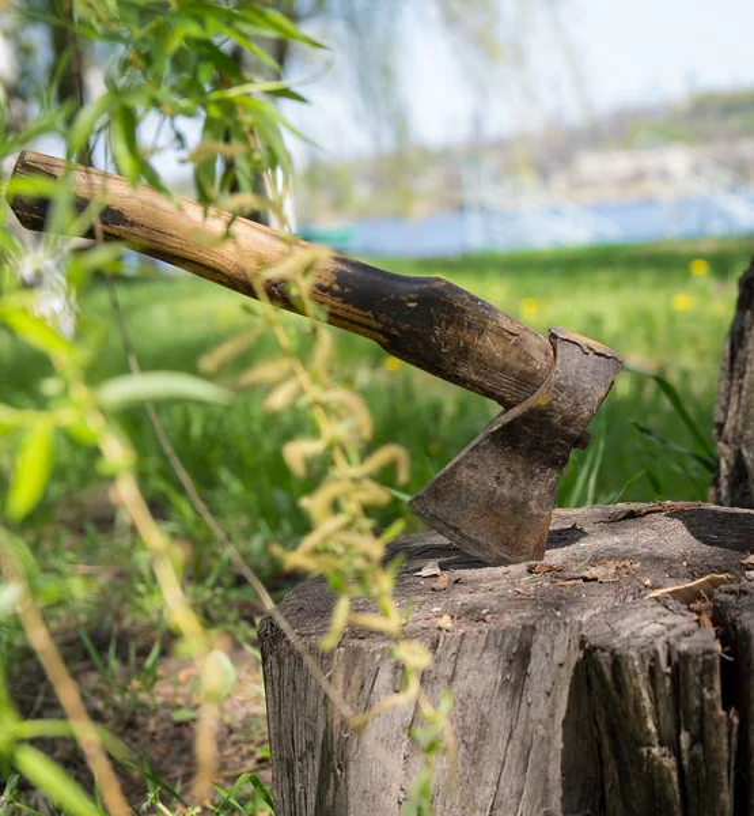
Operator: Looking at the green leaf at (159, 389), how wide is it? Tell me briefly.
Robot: 1.0 cm
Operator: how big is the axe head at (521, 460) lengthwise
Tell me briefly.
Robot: around 14.8 cm
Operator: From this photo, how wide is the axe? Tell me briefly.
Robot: About 13.6 cm, judging by the image.
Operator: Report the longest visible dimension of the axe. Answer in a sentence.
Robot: It's 36.6 cm long.
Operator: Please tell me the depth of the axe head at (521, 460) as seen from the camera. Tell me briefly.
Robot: 82.3 cm.
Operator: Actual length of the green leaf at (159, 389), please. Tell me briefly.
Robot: About 5.1 cm, I think.
